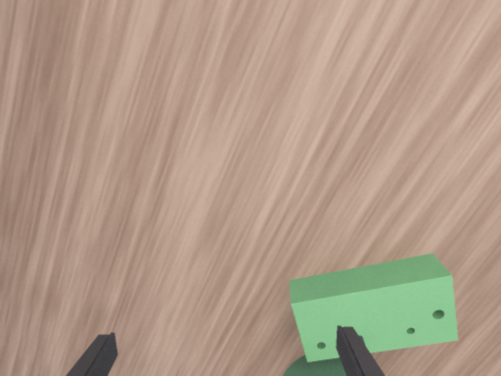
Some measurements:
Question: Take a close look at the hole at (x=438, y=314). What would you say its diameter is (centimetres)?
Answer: 0.7 centimeters

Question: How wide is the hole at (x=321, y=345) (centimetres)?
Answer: 0.6 centimeters

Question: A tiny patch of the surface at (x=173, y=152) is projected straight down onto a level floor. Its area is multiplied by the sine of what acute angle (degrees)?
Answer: 90 deg

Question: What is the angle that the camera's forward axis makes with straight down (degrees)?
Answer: 20 deg

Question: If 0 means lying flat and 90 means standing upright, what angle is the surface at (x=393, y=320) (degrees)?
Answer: 0 deg

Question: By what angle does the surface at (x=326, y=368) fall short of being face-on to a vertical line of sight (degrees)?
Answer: 90 deg

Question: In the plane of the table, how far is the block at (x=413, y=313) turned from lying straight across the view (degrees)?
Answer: 16 deg

